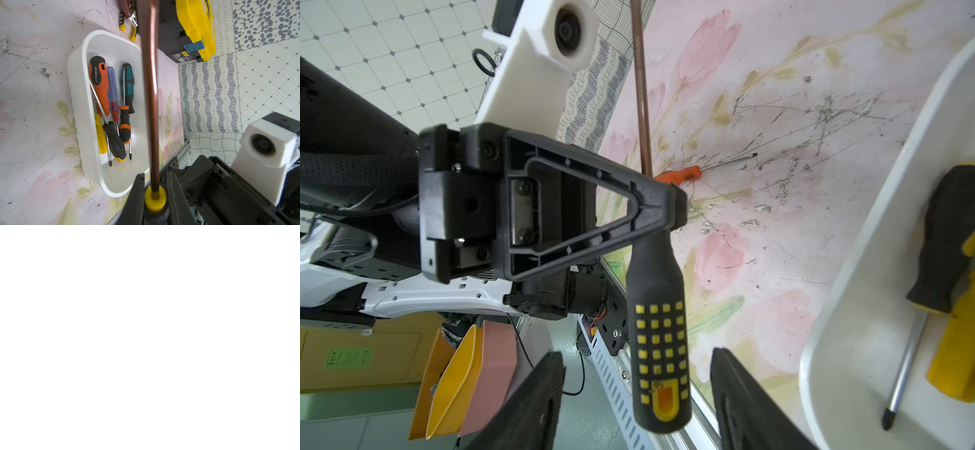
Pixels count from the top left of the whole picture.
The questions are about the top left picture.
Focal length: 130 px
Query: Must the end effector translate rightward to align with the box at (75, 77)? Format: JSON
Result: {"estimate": false}
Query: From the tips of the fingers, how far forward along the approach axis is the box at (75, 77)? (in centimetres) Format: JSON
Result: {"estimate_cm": 12.7}
